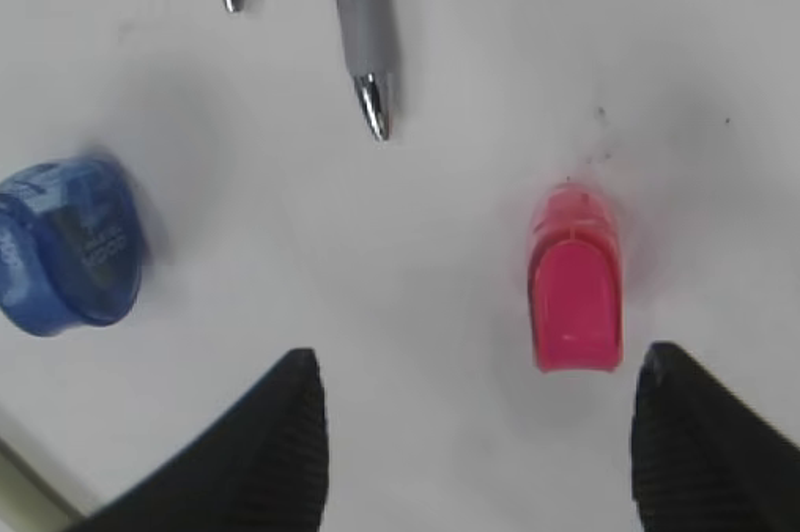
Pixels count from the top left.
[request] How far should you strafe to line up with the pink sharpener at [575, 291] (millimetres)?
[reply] right 21
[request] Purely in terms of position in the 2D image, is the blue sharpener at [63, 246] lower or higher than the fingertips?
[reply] higher
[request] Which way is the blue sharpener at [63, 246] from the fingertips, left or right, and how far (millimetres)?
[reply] left 90
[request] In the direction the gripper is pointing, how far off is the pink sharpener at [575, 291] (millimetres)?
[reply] 33
